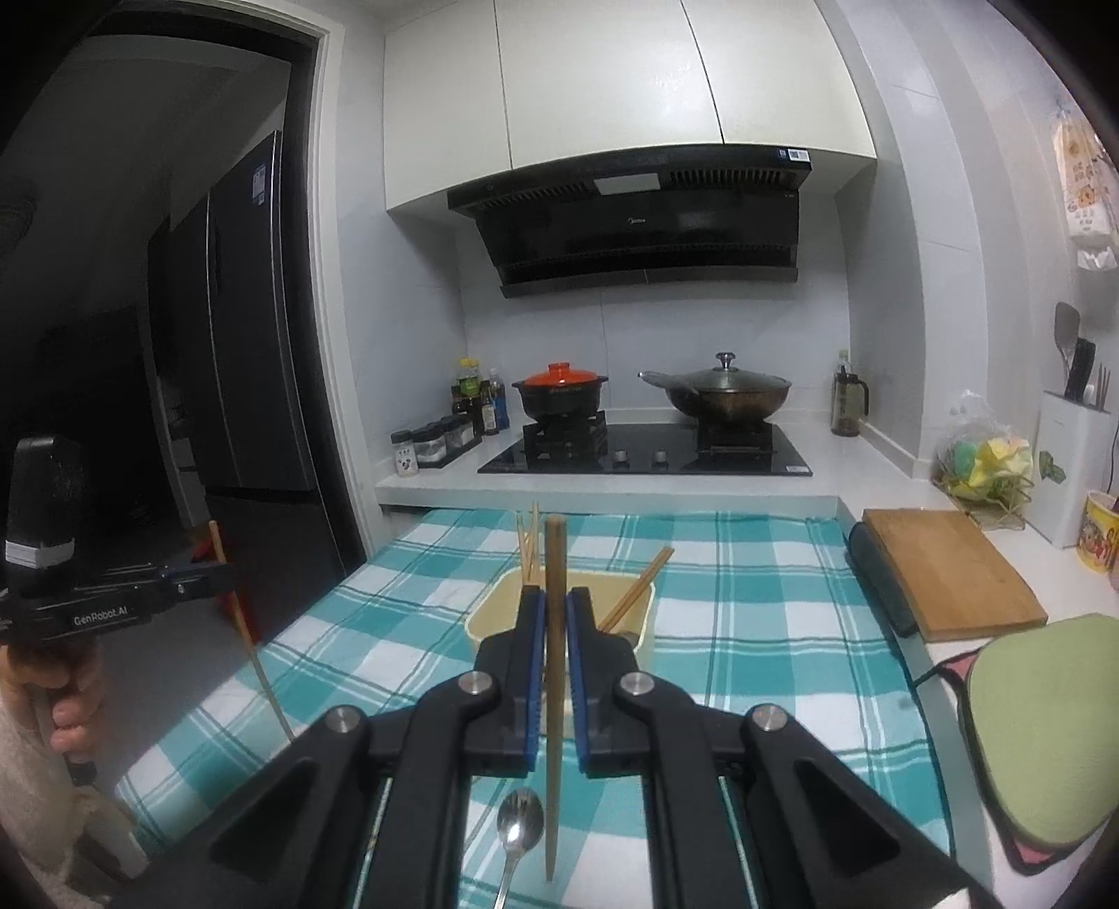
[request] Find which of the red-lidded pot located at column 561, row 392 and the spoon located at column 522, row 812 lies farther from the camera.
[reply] The red-lidded pot.
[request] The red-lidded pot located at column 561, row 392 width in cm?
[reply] 20.2 cm.
